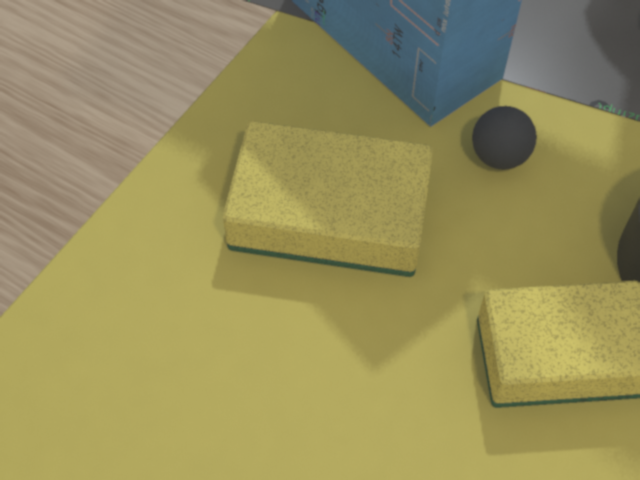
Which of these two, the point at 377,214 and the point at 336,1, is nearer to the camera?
the point at 377,214

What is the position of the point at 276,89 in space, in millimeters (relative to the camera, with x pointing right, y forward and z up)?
(-29, 656, 101)

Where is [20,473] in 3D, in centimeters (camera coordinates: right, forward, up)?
(-15.8, 51.6, -12.4)

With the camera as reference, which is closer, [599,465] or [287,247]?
[599,465]

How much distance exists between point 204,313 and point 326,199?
0.318ft

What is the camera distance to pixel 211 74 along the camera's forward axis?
1.54 meters

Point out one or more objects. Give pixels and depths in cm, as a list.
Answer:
- ball [504,137]: 59.0 cm

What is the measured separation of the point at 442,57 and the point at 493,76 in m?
0.08

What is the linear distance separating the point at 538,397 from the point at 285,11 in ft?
1.08

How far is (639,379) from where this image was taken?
514mm

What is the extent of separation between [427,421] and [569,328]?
0.300ft

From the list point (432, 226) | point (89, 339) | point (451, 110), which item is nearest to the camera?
point (89, 339)

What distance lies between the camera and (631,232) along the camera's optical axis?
0.56m

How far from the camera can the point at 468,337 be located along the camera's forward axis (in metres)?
0.56

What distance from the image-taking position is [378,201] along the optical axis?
1.852ft

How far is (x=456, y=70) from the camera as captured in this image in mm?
605

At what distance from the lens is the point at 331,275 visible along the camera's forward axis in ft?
1.90

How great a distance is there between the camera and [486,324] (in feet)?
1.76
